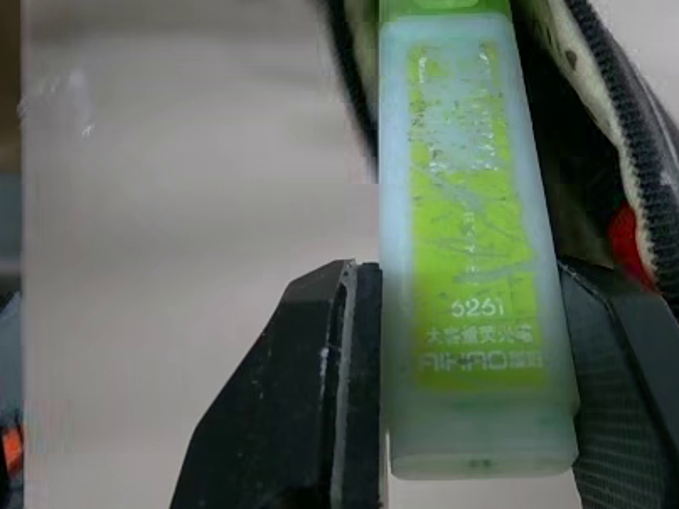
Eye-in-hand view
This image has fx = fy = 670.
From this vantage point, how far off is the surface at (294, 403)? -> About 6.5 cm.
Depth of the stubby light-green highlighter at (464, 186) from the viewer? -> About 9.4 cm.
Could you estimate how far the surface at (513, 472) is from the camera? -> About 7.9 cm.
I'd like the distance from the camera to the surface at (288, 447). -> About 6.2 cm.
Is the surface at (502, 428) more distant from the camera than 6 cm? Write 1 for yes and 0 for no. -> 1
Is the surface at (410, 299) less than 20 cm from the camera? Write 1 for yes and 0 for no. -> 1
